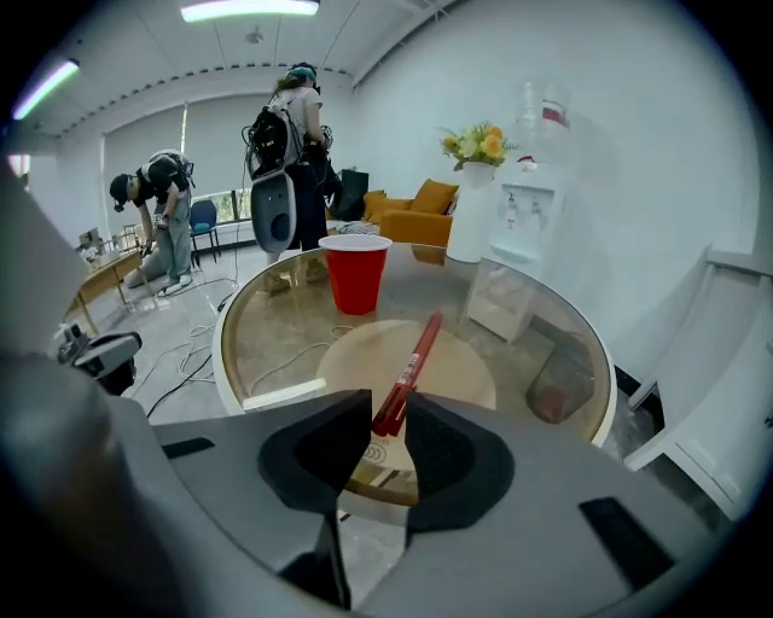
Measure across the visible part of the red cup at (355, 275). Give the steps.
True size ≈ 9.2 cm
Opposite edges: (355, 234), (355, 314)
Size in the image = 314 - 234 = 80 px
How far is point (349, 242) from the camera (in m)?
0.200
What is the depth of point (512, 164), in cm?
61.1
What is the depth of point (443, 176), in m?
1.286
